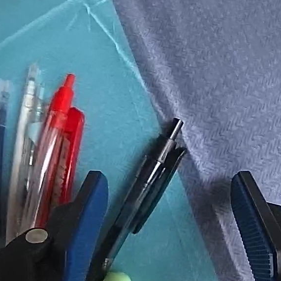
Q1. From the viewpoint of this shot, is the red pen at column 58, row 147 under 300 millimetres away?
A1. Yep.

Q2. Is the black pen at column 151, row 187 nearer than 330 millimetres to the camera or not?
A2. Yep.

Q3. The black pen at column 151, row 187 to the spot at column 145, row 170, how far? [mm]
A3. 8 millimetres.

Q4. Depth reading at the spot at column 220, row 52? [mm]
A4. 146 millimetres.

Q5. So how far away from us is the spot at column 147, row 112 in this picture? [mm]
A5. 151 millimetres.

